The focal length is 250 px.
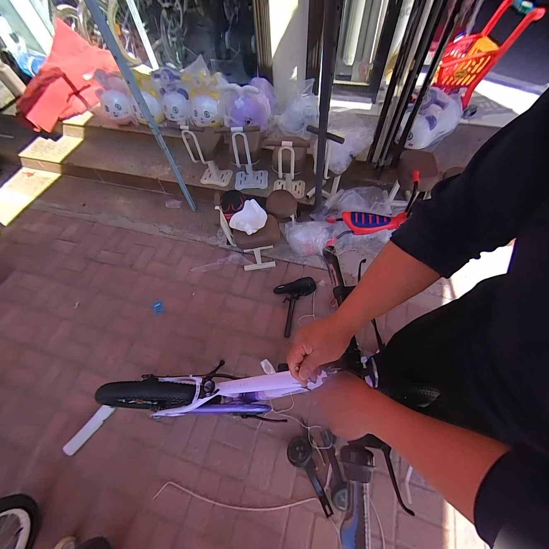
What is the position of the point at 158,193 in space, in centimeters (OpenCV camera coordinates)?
(-91.0, -63.7, 192.6)

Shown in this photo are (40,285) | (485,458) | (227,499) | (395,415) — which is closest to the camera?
(485,458)

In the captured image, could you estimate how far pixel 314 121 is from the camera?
1.602 meters

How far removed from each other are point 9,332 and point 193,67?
1981mm

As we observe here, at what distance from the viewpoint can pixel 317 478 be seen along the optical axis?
1.028 m

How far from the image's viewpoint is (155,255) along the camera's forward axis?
64.28 inches

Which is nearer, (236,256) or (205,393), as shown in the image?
(205,393)

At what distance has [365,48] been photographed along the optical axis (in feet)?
6.681

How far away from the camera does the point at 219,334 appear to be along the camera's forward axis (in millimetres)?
1343

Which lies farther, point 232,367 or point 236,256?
point 236,256

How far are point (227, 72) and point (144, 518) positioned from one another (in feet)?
9.002

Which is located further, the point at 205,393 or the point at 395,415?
the point at 205,393

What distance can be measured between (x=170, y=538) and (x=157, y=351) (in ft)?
2.447

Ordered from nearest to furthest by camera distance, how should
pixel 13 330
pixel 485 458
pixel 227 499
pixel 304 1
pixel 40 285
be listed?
pixel 485 458 → pixel 227 499 → pixel 13 330 → pixel 40 285 → pixel 304 1

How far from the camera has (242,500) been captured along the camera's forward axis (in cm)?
101.2

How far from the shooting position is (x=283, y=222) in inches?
56.94

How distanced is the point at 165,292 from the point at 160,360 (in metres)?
0.402

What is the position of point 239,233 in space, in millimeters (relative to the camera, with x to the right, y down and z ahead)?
(-182, -212, 1276)

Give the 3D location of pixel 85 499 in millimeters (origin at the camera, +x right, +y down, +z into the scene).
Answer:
(-786, 934, 1020)

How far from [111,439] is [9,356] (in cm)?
77.4

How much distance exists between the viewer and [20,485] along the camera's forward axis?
1001 millimetres

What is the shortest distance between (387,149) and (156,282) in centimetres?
153.6

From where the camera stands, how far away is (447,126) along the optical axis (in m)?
1.444
